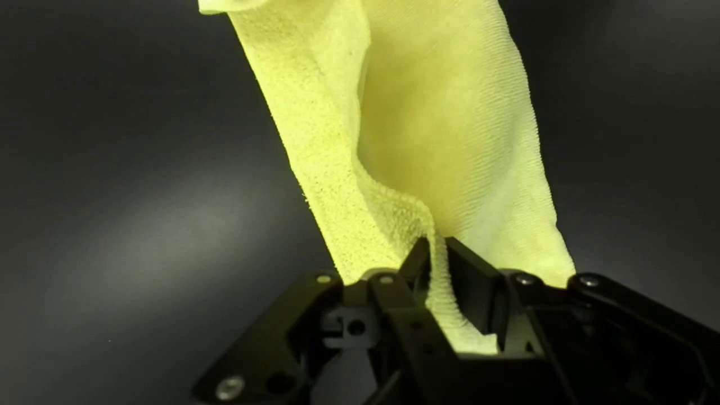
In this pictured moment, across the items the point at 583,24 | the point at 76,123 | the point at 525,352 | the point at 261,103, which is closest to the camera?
the point at 525,352

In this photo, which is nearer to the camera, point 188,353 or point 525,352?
point 525,352

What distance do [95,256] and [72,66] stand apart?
157mm

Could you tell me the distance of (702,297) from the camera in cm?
25.1

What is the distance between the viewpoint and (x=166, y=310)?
14.08 inches

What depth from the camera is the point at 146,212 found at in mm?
338

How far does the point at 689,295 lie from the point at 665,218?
0.052 meters

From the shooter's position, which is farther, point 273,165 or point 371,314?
point 273,165

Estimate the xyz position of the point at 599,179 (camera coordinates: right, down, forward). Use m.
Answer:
(0.145, -0.015, 0.251)

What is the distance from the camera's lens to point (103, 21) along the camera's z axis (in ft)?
1.016

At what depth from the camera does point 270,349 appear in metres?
0.095

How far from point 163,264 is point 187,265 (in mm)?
23

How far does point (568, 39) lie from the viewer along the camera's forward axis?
237 millimetres

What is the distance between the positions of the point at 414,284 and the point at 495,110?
0.100 m

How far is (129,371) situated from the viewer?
0.383 m

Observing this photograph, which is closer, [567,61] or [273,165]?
[567,61]

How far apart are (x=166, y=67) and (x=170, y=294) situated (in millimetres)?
185

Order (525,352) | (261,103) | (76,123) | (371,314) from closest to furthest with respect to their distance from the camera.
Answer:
1. (525,352)
2. (371,314)
3. (261,103)
4. (76,123)

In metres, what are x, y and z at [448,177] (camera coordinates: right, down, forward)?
(0.041, -0.013, 0.195)

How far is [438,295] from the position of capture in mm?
119

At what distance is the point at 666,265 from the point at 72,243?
0.451 meters

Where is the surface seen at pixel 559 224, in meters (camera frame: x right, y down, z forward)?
(0.126, 0.012, 0.262)

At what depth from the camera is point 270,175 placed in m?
0.304
